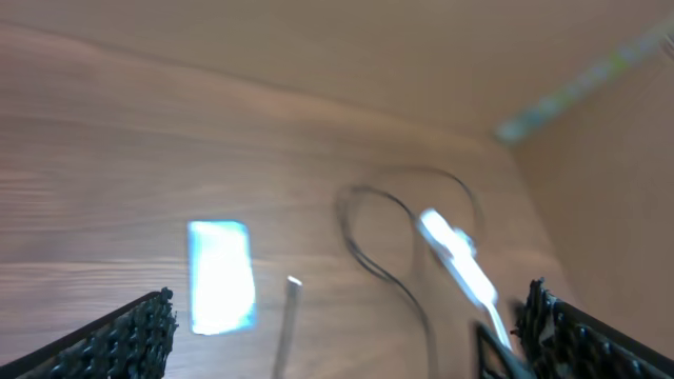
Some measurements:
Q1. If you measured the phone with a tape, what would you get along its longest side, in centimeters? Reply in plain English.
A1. 15.8 centimeters or so.

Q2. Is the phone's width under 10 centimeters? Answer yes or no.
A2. yes

